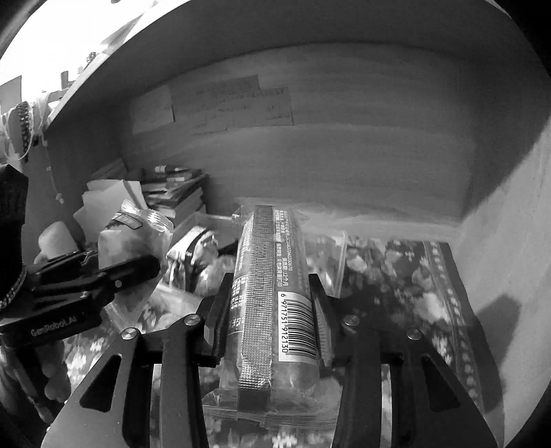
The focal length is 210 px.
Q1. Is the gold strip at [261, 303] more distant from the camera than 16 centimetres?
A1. No.

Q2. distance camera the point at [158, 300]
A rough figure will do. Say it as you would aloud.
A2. Twenty-six centimetres.

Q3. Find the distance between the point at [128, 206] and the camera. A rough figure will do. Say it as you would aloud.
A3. Fifteen centimetres.

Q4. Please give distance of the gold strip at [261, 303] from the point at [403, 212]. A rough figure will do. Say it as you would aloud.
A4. Thirty-three centimetres.

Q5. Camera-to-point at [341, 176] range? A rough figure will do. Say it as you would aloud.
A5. Thirty-two centimetres.

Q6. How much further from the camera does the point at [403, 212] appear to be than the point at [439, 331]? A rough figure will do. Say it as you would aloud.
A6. Thirteen centimetres.

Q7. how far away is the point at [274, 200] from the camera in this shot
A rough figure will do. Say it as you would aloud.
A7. Thirty-nine centimetres.

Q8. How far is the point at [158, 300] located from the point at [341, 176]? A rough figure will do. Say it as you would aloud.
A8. Thirty-three centimetres.

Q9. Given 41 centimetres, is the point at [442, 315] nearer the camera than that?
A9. Yes.

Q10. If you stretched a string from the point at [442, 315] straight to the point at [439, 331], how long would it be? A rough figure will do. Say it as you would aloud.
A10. Three centimetres.

